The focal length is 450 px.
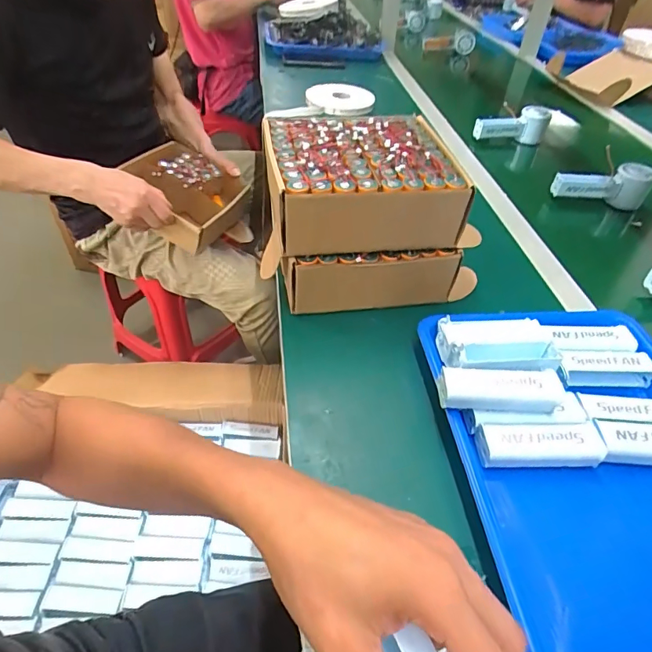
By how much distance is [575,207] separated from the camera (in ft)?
2.42

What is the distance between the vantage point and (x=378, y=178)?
0.44 m

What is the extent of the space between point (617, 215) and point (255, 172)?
829 mm

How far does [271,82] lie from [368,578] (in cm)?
102.7

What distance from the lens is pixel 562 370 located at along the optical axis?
43.9cm

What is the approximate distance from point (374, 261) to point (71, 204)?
726mm

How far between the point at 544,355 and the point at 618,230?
0.48 m

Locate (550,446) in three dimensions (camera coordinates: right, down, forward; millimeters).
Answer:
(191, 102, 381)

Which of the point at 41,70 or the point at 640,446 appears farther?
the point at 41,70

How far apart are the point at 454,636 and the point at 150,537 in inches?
23.96

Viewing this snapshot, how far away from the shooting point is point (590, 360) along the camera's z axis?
453mm

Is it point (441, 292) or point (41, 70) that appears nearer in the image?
point (441, 292)

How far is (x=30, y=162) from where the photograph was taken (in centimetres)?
71.3

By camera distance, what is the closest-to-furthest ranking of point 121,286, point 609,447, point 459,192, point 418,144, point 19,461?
1. point 19,461
2. point 609,447
3. point 459,192
4. point 418,144
5. point 121,286

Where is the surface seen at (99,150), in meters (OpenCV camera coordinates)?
(-0.469, -0.364, 0.926)

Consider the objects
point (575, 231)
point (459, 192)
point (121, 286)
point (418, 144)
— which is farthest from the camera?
point (121, 286)

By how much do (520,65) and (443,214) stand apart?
3.742 feet

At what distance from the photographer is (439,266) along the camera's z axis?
0.50 metres

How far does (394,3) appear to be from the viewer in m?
1.11

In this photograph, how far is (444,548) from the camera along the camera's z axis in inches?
8.56

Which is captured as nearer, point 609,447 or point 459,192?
point 609,447

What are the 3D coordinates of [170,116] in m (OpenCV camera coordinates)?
(-0.362, -0.488, 1.042)

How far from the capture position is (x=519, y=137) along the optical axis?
2.857 ft
